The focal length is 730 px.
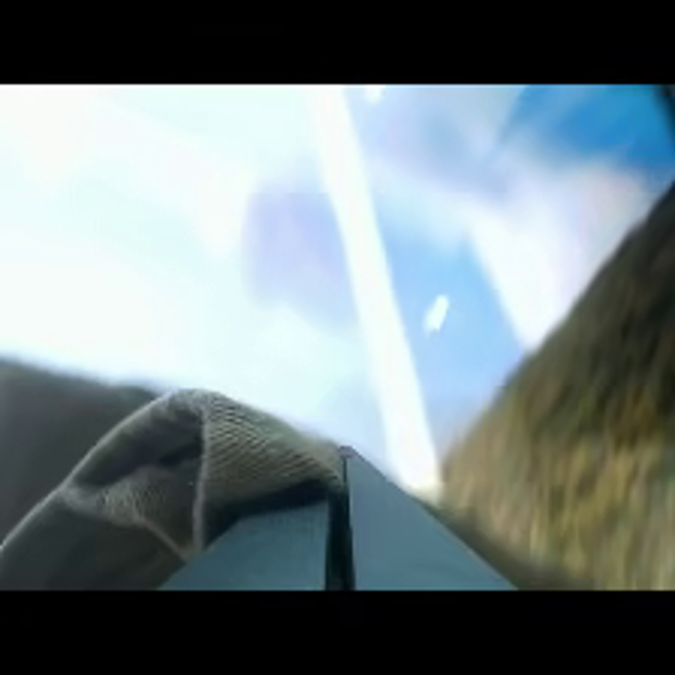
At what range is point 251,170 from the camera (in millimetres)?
472

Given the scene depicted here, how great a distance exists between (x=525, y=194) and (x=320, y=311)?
0.279 m

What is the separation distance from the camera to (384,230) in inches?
20.19

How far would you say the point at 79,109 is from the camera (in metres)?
0.422

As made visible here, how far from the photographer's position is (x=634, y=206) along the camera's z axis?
724mm

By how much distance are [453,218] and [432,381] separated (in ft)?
0.511

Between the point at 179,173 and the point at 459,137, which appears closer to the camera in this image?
the point at 179,173

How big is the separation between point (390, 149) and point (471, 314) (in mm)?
147

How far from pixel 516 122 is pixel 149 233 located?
16.44 inches

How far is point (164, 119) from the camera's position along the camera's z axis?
17.84 inches

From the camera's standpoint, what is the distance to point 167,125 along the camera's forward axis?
0.452 m

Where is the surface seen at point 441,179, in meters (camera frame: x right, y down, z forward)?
(0.100, -0.135, 0.575)

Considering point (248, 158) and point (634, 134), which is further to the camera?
point (634, 134)

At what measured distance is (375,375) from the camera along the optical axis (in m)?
0.448

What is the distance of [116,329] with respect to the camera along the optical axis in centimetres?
37.1

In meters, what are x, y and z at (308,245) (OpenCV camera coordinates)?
(-0.004, -0.067, 0.468)

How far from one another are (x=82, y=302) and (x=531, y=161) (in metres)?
0.455

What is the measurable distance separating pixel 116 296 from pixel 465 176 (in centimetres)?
33.4

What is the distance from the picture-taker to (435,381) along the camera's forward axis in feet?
1.545

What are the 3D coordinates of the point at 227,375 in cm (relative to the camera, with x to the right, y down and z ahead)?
(-4.8, 1.4, 39.3)
